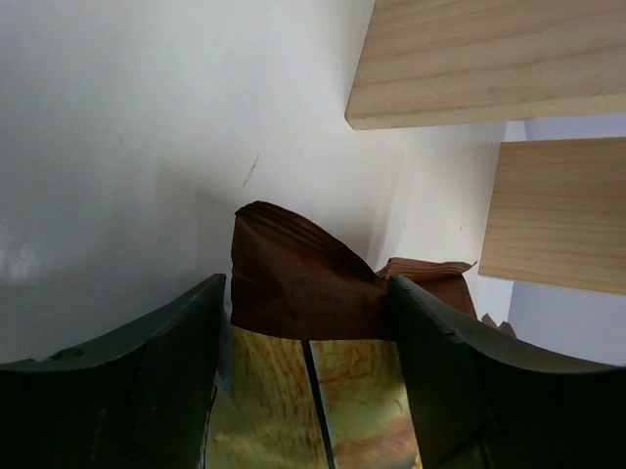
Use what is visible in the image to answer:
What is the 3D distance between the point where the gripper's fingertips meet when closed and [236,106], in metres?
0.08

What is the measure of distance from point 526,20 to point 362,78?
0.08 metres

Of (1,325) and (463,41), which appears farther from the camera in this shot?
(463,41)

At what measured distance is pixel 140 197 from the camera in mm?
126

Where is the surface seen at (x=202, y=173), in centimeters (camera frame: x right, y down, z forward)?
(-4.3, -2.5, 14.6)

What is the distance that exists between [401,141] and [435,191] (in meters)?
0.09

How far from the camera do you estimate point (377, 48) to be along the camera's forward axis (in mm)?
220

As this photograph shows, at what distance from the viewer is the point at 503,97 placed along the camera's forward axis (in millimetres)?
170

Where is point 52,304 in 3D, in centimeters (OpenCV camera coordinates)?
(-7.5, 1.9, 10.8)

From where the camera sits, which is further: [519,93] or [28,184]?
[519,93]

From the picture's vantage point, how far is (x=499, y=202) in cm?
53.5

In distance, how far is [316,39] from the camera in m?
0.19

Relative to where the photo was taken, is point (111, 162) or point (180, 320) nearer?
point (180, 320)

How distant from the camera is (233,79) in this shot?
0.15 metres

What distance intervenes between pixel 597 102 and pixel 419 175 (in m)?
0.17

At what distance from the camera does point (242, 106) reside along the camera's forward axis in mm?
158

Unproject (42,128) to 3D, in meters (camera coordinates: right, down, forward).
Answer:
(-0.074, -0.030, 0.102)

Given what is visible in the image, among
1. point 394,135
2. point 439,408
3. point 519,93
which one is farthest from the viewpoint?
point 394,135

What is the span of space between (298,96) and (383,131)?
93 mm

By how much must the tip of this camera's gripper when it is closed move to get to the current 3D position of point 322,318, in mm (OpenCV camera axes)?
(4, 5, -33)

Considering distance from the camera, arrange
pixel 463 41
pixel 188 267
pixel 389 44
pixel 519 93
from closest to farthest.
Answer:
pixel 188 267 < pixel 519 93 < pixel 463 41 < pixel 389 44

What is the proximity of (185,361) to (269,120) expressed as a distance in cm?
11.3

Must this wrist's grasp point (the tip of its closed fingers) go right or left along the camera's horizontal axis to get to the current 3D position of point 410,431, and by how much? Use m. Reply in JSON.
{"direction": "right", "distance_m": 0.034}

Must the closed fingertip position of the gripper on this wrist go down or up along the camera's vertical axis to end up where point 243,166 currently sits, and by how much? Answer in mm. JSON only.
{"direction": "up", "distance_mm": 50}

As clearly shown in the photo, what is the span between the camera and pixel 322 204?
210 mm

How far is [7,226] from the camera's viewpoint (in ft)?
0.32

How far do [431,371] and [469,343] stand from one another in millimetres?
22
